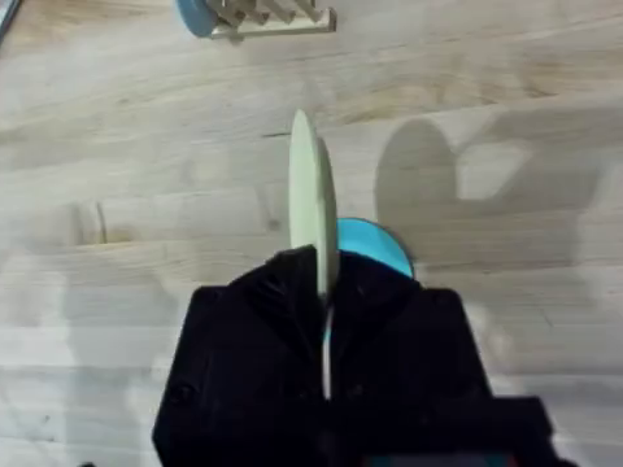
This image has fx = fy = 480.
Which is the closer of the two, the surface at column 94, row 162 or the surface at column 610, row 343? the surface at column 610, row 343
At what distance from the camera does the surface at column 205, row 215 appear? 47.5 cm
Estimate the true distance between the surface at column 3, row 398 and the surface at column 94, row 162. 31.9 cm
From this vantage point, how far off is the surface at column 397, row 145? 40.9 cm
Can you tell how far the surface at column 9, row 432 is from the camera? 58.7 cm
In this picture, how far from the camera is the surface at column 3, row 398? 58.5 cm
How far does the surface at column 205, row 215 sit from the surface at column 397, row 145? 20.0 cm
